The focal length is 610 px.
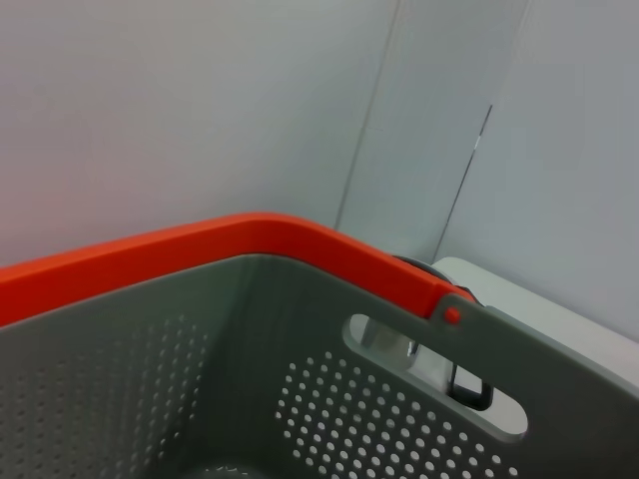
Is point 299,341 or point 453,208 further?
point 453,208

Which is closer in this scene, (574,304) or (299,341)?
(299,341)

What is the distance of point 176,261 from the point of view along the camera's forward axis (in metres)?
0.32

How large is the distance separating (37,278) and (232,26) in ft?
0.53

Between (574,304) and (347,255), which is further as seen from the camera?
(574,304)

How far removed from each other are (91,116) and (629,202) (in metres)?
0.69

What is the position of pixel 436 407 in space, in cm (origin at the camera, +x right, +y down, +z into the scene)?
(7.1, 9.4, 34.9)

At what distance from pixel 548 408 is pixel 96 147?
0.25 meters

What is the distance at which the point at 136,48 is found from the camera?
275 mm

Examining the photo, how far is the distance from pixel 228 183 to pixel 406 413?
6.91 inches

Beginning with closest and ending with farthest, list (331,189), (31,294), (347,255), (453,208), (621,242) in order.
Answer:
1. (31,294)
2. (347,255)
3. (331,189)
4. (621,242)
5. (453,208)

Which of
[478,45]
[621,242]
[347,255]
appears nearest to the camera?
[347,255]

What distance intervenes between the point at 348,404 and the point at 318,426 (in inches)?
1.18

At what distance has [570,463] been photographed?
12.03 inches

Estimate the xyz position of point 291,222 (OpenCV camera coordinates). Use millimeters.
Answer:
(-13, -13, 362)

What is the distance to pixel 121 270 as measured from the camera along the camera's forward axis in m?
0.29

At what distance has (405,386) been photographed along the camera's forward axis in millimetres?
358

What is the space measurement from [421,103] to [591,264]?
369mm

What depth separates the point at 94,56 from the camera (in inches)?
10.18

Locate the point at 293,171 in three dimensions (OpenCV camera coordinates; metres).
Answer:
(-0.014, -0.052, 0.435)

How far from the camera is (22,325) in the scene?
0.850 feet

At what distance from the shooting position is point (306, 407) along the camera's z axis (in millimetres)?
395

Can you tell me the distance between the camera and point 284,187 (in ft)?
1.42
